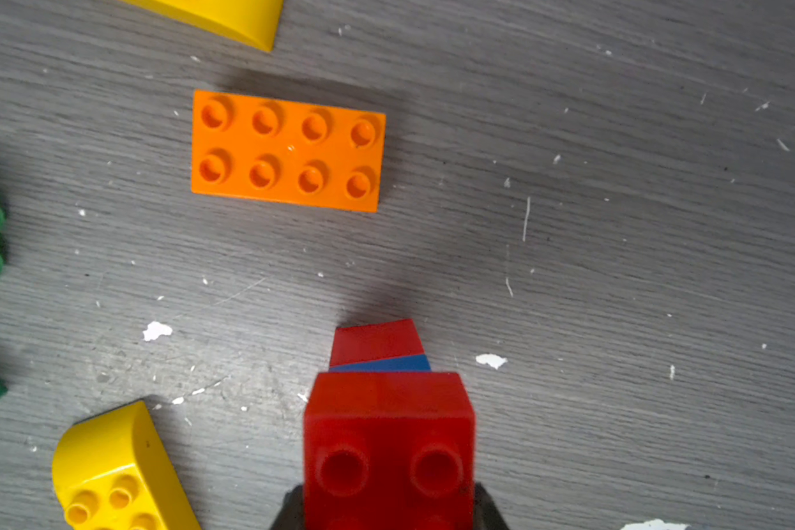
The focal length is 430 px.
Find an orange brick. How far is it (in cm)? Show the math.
Location: (283, 151)
Opposite edges: (193, 141), (381, 162)
Span in the image = sqrt((381 - 193)^2 + (162 - 141)^2) = 189 px
Physical span ≈ 6.0 cm
Depth = focal length * physical span / span in the image = 430 * 6.0 / 189 = 13.7 cm
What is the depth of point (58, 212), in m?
0.16
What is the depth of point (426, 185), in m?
0.16
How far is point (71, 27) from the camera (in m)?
0.15
